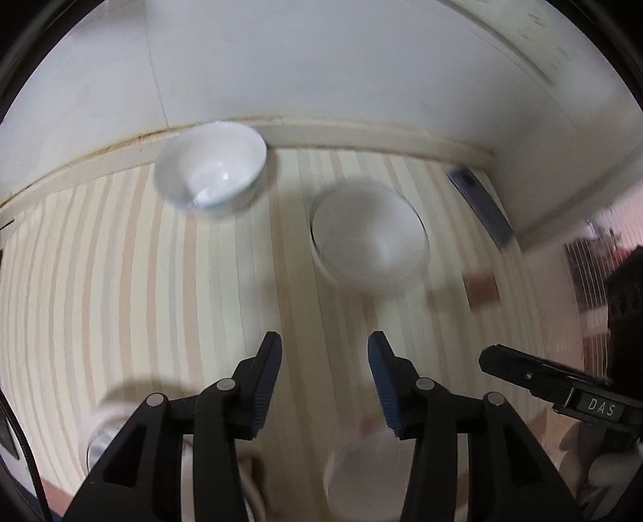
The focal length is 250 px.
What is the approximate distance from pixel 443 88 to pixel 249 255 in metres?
0.35

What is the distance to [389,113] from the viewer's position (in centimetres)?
29.9

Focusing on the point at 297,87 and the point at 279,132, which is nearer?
the point at 297,87

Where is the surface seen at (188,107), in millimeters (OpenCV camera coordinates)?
(-168, -203, 224)

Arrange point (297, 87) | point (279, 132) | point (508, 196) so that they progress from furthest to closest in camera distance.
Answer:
point (508, 196), point (279, 132), point (297, 87)

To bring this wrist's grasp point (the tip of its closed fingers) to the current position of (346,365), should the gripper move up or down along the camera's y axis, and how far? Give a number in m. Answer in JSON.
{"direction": "down", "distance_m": 0.066}

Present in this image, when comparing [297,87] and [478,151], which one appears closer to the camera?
[297,87]

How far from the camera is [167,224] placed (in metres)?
0.25

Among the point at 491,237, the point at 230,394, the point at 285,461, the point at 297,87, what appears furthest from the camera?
the point at 491,237

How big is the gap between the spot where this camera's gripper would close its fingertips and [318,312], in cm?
12.5

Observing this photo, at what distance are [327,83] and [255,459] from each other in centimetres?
43.7

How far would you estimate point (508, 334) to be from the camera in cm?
29.2

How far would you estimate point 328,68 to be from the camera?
21.5 cm

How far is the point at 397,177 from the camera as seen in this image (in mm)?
333

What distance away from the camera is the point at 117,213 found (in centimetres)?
24.0

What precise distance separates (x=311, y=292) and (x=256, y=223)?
10.1 centimetres

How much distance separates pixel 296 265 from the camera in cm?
26.6

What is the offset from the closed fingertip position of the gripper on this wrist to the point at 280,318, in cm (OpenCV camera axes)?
(-4.3, 1.5, 11.5)

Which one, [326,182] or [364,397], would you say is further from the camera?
[326,182]

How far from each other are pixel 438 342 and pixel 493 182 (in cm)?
39.1

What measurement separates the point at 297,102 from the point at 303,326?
10.86 inches

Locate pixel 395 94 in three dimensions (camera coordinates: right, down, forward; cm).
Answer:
(9.9, -23.9, 26.3)

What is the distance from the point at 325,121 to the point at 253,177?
0.501 feet

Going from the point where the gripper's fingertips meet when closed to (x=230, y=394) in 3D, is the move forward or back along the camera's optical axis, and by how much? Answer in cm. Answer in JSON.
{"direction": "back", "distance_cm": 6.1}

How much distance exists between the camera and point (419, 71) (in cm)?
21.9

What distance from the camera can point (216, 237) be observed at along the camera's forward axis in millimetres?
258

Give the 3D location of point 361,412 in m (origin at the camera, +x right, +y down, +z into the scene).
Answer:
(0.042, 0.154, 0.229)
